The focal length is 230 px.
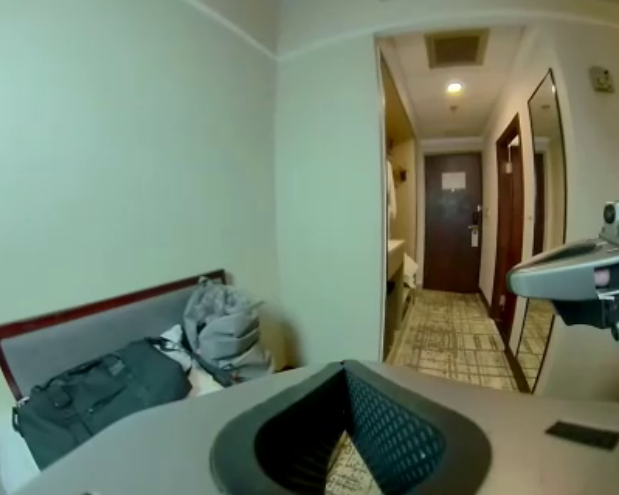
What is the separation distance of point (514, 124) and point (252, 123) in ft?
6.572

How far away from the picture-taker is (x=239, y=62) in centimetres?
106.6

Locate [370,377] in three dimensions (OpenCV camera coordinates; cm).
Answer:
(2.5, 5.6, 9.1)

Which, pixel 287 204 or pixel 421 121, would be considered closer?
pixel 287 204

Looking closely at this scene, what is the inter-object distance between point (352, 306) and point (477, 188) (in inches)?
109.29

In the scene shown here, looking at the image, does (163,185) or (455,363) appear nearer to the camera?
(163,185)

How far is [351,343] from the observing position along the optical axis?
130.9cm

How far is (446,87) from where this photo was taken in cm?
158.8

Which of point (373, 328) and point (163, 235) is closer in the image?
point (163, 235)

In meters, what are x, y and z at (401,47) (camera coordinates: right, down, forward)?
(0.567, -1.324, 1.187)

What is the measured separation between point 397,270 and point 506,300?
4.692 ft

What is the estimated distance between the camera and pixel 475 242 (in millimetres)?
2814

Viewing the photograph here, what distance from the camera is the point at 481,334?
1842mm

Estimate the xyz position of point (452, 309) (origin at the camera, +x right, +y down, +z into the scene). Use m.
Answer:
(1.706, 0.763, 2.480)

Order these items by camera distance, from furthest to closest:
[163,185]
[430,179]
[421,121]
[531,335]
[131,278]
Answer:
[430,179], [421,121], [531,335], [163,185], [131,278]

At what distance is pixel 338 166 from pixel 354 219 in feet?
0.978

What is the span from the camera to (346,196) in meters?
1.213

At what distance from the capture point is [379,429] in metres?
0.078

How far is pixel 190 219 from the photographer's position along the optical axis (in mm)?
943

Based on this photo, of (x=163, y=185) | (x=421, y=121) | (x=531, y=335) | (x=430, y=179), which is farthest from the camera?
(x=430, y=179)

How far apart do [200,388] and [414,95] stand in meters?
2.537

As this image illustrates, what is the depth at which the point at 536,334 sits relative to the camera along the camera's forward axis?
1.586 metres

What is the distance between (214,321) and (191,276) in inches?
12.12
